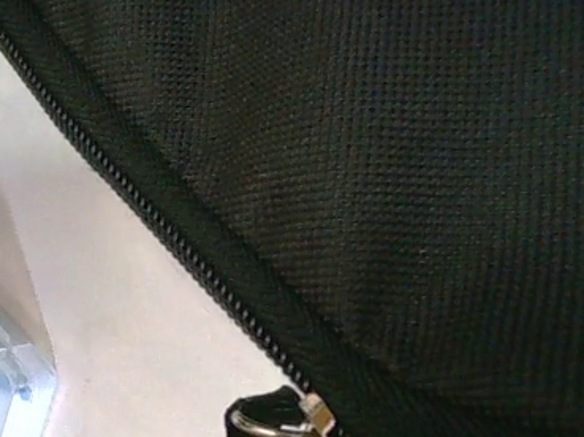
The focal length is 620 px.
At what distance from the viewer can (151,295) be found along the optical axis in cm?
18.3

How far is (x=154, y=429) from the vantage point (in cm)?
18.2

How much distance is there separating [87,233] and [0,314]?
0.195 feet

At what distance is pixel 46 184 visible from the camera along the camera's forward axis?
0.211 meters

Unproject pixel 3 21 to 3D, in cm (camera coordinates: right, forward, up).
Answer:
(-8.1, 17.2, 5.6)

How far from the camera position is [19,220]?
220mm

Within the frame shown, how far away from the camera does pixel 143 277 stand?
7.29 inches

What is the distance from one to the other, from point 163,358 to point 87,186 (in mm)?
62

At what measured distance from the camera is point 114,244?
192 mm

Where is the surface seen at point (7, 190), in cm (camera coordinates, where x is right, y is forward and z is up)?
(-10.6, 22.4, 1.1)

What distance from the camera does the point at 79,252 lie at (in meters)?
0.201

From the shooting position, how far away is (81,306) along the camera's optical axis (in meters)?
0.201

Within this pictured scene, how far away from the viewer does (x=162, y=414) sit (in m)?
0.181

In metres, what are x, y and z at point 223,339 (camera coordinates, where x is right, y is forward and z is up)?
(-0.019, 0.169, -0.033)
